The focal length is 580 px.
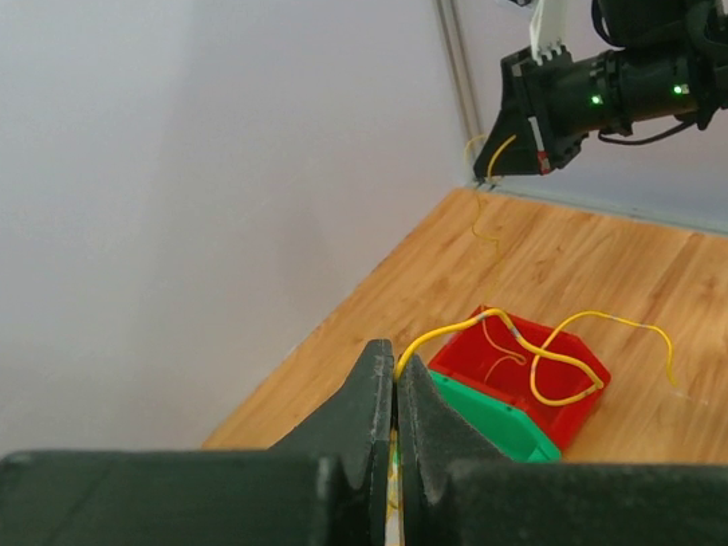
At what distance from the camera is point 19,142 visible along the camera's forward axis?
0.593m

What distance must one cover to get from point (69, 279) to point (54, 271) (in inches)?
0.71

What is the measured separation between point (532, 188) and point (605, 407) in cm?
54.5

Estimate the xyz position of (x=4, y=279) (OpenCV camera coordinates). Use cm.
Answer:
(-36.8, 0.7, 61.2)

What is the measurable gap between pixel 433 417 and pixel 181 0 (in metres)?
0.700

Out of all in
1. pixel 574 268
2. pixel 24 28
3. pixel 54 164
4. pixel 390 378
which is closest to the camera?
pixel 390 378

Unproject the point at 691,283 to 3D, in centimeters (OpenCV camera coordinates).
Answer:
(45.1, 1.5, 76.7)

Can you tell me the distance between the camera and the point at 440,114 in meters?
1.046

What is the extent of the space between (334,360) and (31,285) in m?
0.413

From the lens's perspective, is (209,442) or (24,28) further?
(209,442)

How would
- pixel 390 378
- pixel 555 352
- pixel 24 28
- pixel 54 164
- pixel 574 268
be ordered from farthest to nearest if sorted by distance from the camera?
1. pixel 574 268
2. pixel 555 352
3. pixel 54 164
4. pixel 24 28
5. pixel 390 378

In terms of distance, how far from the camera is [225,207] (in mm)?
778

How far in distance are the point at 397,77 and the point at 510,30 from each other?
0.195 m

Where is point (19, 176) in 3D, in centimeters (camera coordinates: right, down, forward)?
(-34.6, -9.7, 60.1)

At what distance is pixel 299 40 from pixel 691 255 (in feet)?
2.059

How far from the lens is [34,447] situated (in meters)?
0.674

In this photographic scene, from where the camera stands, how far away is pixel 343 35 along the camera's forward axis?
84.9 centimetres

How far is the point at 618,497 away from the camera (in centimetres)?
3.2

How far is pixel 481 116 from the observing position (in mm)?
1074

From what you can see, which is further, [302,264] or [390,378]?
[302,264]

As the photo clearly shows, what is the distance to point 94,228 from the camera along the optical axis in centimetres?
66.4

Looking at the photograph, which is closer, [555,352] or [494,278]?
[555,352]

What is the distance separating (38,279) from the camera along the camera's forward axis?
0.636m
